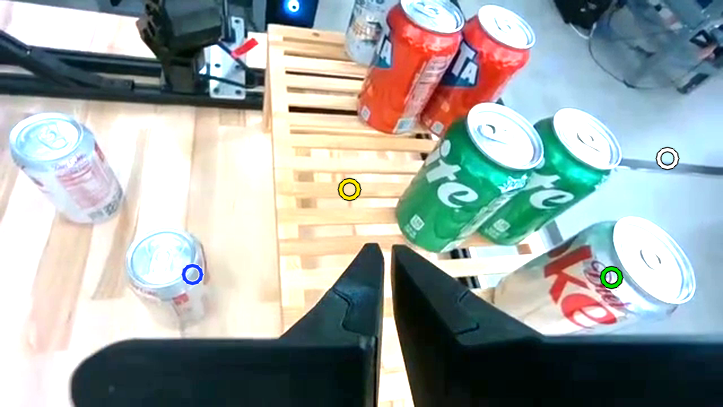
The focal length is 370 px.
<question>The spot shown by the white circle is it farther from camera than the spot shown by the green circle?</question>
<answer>yes</answer>
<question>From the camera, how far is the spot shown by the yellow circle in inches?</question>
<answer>13.1 inches</answer>
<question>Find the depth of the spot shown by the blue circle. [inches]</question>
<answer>12.1 inches</answer>
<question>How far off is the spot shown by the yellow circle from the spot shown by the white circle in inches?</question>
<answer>109.7 inches</answer>
